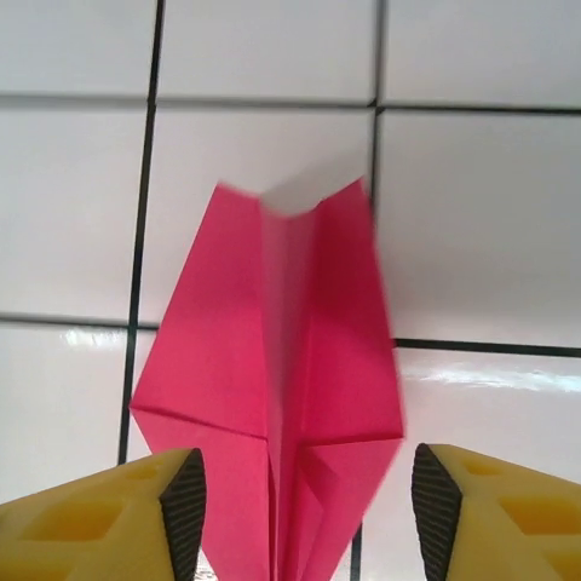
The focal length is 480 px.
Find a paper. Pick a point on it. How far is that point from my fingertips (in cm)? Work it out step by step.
Where the fingertips would meet: at (309, 472), depth ≈ 9.3 cm
Paper: at (305, 321), depth ≈ 19.3 cm
Forward = object depth − fingertip depth = 19.3 − 9.3 = 10.0 cm
Right of the fingertips ≈ 0.1 cm
Down from the fingertips ≈ -2.4 cm
Total distance = √(forward² + right² + down²) = √(10.0² + 0.1² + (-2.4)²) = 10.3 cm
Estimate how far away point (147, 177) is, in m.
0.210
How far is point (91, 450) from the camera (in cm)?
20.2
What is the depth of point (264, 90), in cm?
20.9
